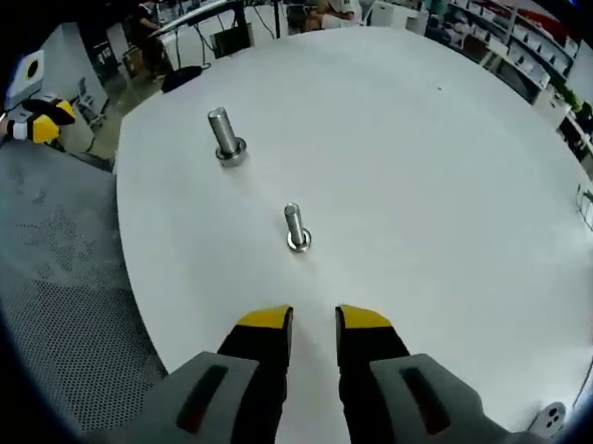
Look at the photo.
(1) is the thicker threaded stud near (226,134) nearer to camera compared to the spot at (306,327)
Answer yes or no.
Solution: No
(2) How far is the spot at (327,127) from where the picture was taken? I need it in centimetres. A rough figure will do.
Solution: It's roughly 25 centimetres from the lens.
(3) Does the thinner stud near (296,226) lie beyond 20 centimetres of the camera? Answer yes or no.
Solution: No
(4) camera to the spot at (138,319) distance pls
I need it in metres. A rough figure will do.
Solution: Roughly 0.17 metres.
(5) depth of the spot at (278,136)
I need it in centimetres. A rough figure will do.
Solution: Roughly 25 centimetres.
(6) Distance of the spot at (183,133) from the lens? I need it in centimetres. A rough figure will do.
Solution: 29 centimetres.
